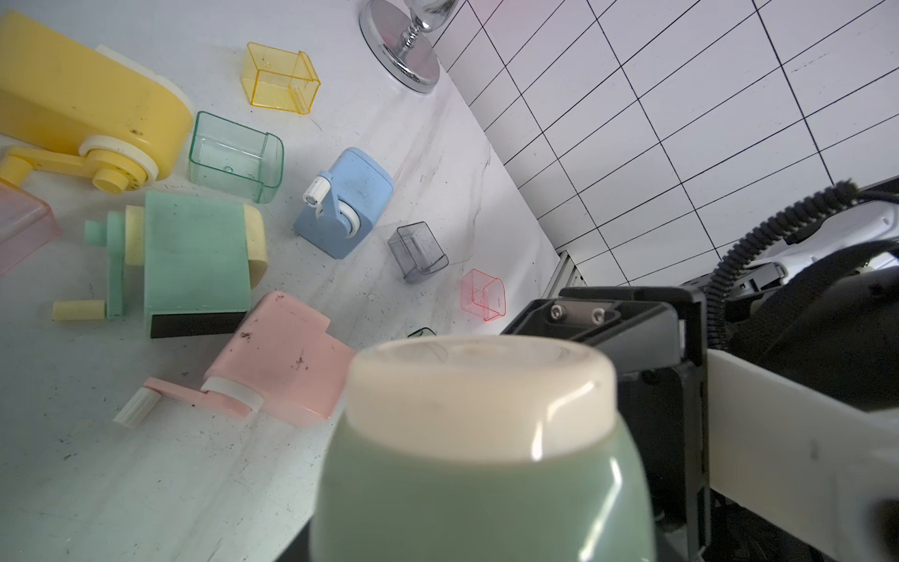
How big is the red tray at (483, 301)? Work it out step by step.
True size ≈ 7.2 cm
Edge pixels: (483, 272), (483, 320)
Size in pixels = 320 − 272 = 48 px
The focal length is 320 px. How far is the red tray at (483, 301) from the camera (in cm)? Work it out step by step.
Depth = focal length × true size / size in pixels = 320 × 7.2 / 48 = 48.0 cm
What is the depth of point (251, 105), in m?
0.316
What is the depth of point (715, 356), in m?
0.126
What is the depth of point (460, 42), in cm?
64.4
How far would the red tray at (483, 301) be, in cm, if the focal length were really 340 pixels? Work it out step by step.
Depth = focal length × true size / size in pixels = 340 × 7.2 / 48 = 51.0 cm
